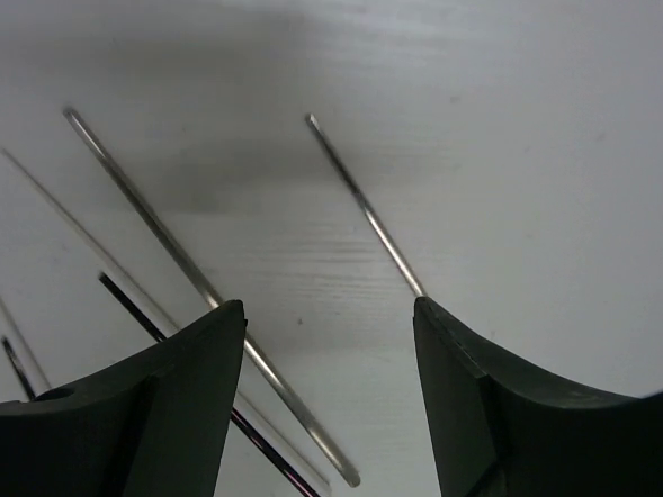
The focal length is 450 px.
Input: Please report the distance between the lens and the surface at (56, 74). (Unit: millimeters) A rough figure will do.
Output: 150 millimeters.
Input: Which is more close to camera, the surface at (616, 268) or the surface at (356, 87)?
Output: The surface at (356, 87).
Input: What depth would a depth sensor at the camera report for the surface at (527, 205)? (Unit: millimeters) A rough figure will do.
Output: 194 millimeters.
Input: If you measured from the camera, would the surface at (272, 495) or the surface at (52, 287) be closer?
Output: The surface at (52, 287).
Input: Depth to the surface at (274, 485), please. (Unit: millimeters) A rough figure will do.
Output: 255 millimeters.
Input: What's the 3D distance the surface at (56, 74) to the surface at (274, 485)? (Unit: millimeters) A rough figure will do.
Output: 229 millimeters.
